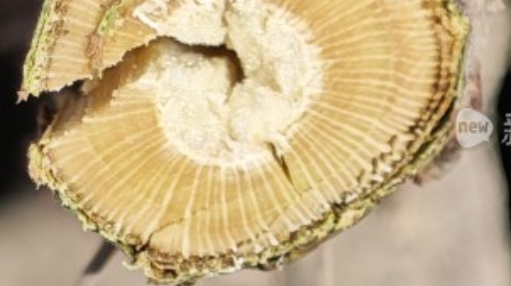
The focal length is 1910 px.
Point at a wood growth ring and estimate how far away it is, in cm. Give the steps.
Pixel: (236, 71)
Opposite edges: (22, 95), (466, 34)
Span in the image = sqrt((466 - 22)**2 + (95 - 34)**2) = 448 px
Actual span ~ 1.9 cm
Depth = focal length * actual span / span in the image = 1910 * 1.9 / 448 = 8.1 cm
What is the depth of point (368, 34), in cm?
7.9
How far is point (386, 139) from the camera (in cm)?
8.1
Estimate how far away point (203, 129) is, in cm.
8.1
